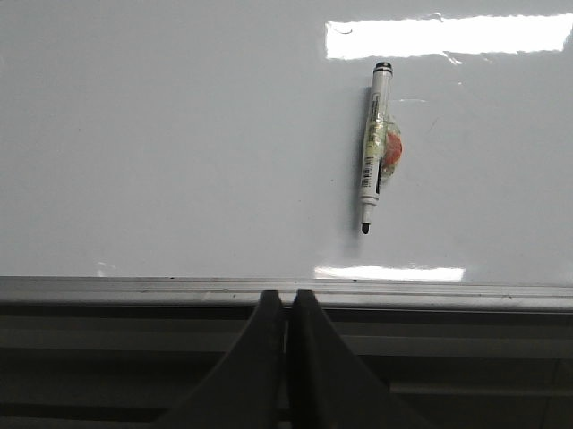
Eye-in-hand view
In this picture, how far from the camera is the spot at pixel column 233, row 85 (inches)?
14.4 in
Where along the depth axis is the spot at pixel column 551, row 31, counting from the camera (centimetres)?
37.4 cm
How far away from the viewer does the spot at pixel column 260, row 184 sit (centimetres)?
34.5 cm
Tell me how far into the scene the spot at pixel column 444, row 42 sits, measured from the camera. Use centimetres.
37.3 cm
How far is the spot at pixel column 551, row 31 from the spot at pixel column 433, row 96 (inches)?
4.6 in
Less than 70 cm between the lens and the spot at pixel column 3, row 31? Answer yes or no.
yes
